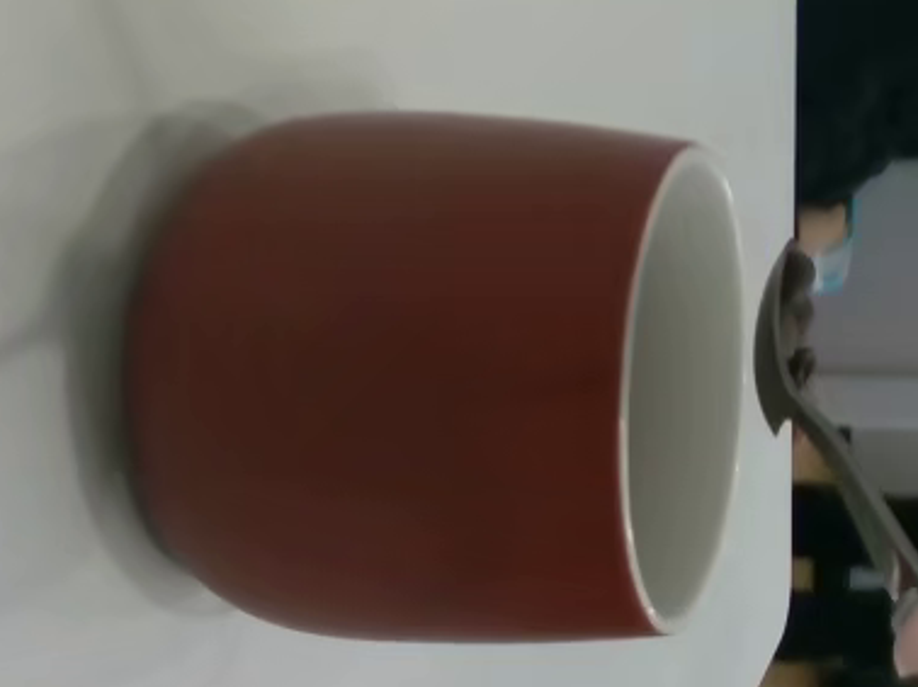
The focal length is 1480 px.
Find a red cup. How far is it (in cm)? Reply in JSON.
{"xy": [404, 370], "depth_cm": 21.7}
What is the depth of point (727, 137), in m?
0.636
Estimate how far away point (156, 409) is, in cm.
23.6
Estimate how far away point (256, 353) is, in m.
0.226
